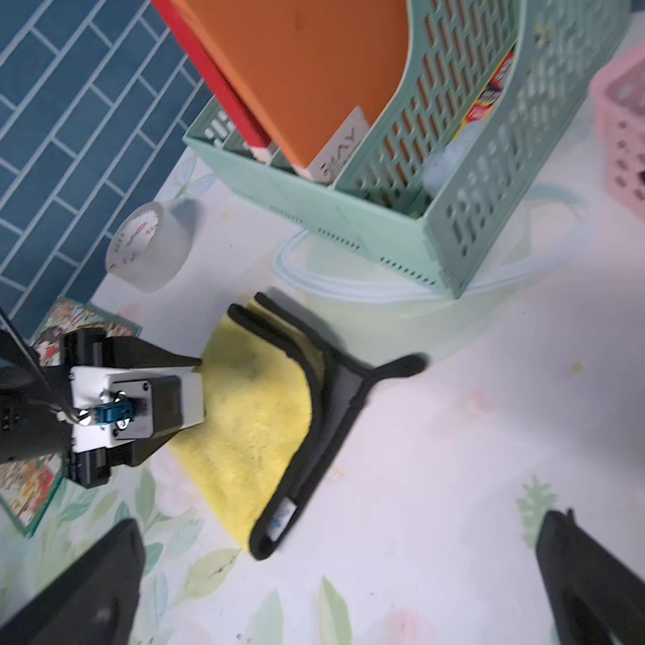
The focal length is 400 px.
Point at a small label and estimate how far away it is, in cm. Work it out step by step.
Pixel: (326, 167)
Endpoints: (314, 179), (365, 117)
Apparent size = √((365 - 314)² + (179 - 117)²) = 80 px
Real size ≈ 5.8 cm
Depth = focal length · real size / apparent size = 400 · 5.8 / 80 = 29.0 cm
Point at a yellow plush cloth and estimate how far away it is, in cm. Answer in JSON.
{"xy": [235, 453], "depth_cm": 32.7}
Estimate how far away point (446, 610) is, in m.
0.23
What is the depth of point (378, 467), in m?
0.28
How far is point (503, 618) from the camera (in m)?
0.21
